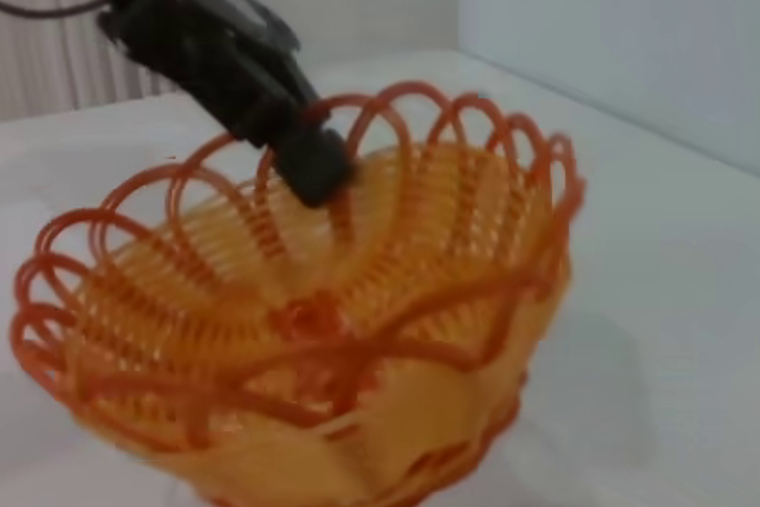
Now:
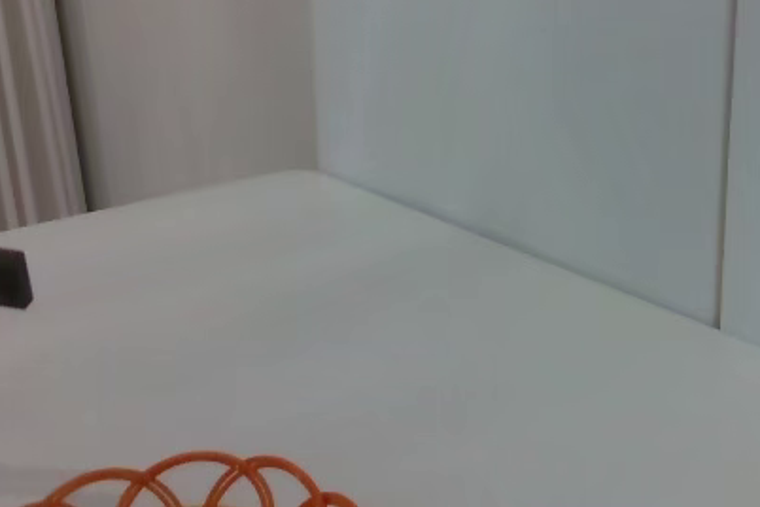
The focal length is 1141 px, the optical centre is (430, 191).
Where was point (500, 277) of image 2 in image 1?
[649, 167]
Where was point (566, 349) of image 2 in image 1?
[721, 245]
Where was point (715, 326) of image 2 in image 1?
out of view
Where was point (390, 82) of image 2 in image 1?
out of view
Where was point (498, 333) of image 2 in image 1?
[647, 225]
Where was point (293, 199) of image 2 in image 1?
[431, 79]
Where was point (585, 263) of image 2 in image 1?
[742, 157]
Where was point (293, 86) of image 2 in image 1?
out of view
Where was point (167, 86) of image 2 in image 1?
out of view
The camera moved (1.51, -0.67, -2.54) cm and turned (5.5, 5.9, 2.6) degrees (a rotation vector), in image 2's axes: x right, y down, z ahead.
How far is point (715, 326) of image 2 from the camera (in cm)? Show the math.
In image 1: out of view, so can't triangulate
Estimated depth: about 59.0 cm
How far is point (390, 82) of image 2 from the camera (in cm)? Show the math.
In image 1: out of view, so can't triangulate
Estimated depth: about 81.1 cm
